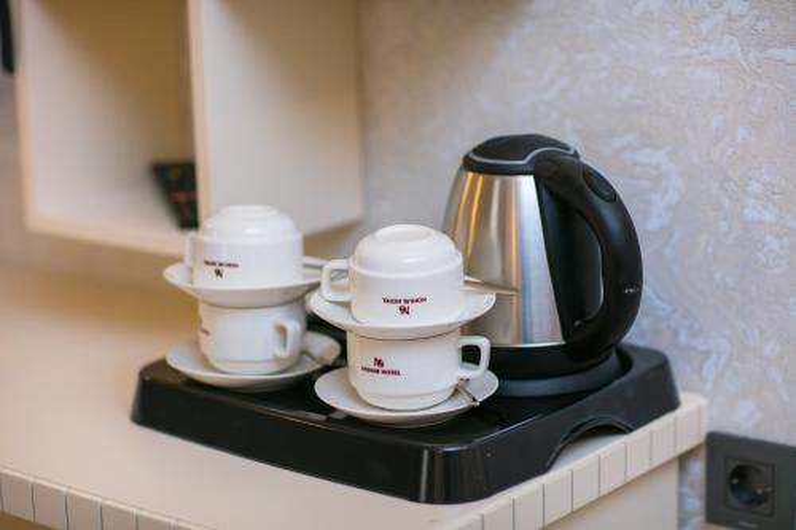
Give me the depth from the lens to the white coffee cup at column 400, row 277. 143 cm from the camera.
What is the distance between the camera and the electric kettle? Maybe 153 cm.
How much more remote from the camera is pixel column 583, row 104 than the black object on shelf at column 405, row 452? By about 23 cm.
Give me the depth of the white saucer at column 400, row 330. It's about 144 cm away.
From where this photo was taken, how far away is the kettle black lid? Roughly 154 cm.
